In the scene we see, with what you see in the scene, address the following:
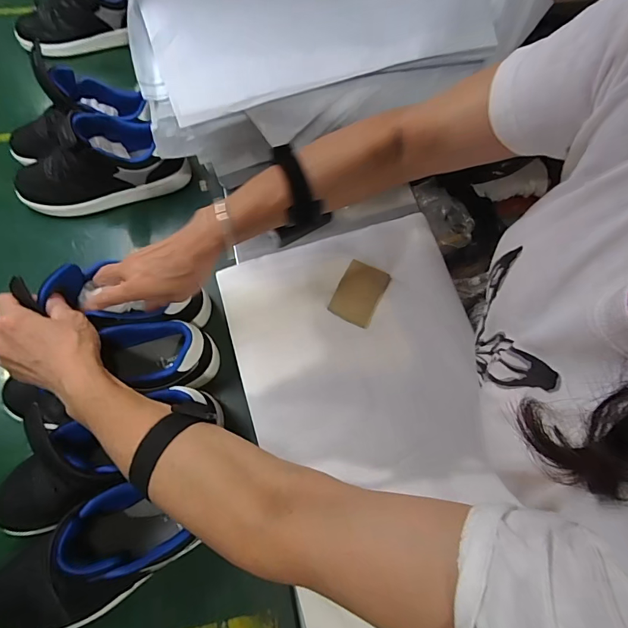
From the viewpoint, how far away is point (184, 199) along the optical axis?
23.02 inches

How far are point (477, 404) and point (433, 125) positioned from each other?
281 mm

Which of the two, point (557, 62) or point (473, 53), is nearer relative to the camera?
point (557, 62)

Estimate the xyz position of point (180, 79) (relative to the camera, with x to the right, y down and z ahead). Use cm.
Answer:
(-14.1, -24.8, 40.9)

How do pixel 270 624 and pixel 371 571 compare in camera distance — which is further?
pixel 270 624

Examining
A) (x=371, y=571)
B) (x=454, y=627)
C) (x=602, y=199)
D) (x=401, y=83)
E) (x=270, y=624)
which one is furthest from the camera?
(x=401, y=83)

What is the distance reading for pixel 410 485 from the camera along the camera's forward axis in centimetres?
38.9

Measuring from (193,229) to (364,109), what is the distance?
25.2 cm

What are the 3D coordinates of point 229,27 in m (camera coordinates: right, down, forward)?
(-0.094, -0.321, 0.433)

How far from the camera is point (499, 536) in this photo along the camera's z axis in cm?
16.3

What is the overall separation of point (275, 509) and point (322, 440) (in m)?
0.174

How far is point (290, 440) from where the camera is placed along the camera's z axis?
403 mm

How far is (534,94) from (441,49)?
10.70 inches

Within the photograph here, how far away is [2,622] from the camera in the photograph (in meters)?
0.342

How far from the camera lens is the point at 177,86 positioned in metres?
0.408

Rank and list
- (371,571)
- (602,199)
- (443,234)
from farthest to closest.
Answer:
1. (443,234)
2. (602,199)
3. (371,571)

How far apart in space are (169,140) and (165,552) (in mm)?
411

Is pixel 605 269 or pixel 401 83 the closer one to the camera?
pixel 605 269

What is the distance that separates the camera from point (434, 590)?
0.168m

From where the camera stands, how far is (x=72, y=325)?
34.6cm

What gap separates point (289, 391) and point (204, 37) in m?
0.398

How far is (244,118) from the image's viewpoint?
434mm

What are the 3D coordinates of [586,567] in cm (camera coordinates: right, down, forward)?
(9.9, 9.2, 14.0)
